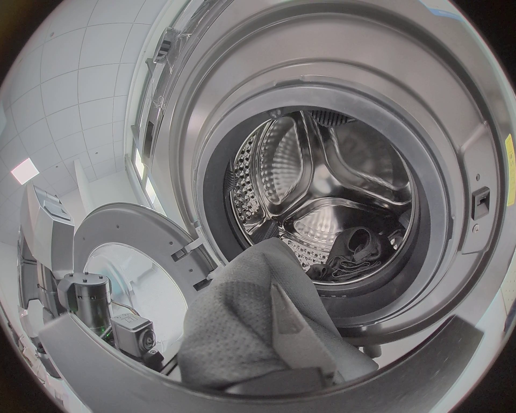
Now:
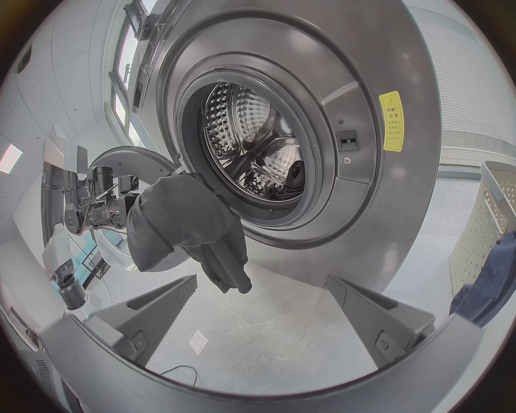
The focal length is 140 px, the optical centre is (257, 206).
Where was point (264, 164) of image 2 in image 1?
[294, 229]
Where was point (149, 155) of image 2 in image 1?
[156, 221]
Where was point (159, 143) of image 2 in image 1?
[170, 204]
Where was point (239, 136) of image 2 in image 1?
[264, 199]
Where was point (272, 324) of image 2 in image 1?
out of view
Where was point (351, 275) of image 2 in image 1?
out of view
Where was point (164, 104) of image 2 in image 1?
[179, 152]
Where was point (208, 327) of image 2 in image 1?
out of view
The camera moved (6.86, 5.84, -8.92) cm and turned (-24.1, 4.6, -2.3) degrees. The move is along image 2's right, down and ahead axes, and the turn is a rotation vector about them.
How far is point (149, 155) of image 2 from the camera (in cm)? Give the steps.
In image 1: (156, 221)
Lens distortion: too large to triangulate
Depth by eye ≈ 30.1 cm
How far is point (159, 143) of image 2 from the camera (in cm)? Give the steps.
In image 1: (170, 204)
Lens distortion: too large to triangulate
Depth by eye ≈ 34.5 cm
